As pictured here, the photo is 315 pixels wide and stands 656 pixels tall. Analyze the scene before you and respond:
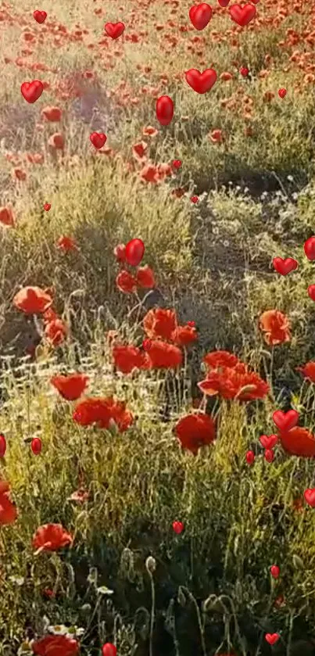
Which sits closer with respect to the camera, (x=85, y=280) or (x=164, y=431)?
(x=164, y=431)

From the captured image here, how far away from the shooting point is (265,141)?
591 centimetres

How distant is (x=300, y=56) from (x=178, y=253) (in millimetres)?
2980

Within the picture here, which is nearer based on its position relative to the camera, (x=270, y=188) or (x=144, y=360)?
(x=144, y=360)

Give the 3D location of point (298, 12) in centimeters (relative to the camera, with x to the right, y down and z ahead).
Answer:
(116, -259, 786)

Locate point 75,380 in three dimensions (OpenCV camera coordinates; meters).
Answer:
(-0.18, 0.12, 2.15)

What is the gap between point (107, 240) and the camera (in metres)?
4.09

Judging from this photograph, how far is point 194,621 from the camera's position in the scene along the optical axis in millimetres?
2139

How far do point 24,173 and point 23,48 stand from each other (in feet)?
11.3

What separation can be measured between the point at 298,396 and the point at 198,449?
3.91ft

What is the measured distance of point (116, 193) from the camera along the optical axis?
4293mm

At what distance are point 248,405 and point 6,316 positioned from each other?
42.0 inches

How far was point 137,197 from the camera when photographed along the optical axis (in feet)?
14.5

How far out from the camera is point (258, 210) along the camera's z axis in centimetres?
482

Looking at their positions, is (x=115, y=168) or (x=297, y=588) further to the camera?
(x=115, y=168)

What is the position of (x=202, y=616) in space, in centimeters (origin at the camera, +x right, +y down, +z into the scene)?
(10, 64, 213)

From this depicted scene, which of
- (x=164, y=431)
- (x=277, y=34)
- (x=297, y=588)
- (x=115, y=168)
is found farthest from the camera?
(x=277, y=34)

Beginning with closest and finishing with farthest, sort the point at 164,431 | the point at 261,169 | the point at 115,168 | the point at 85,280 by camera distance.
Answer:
the point at 164,431
the point at 85,280
the point at 115,168
the point at 261,169

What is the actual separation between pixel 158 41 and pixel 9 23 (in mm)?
1251

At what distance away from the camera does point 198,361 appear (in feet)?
11.7

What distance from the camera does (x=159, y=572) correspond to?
2.25 meters

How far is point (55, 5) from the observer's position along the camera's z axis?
9445 millimetres

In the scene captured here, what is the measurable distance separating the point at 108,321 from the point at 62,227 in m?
0.65
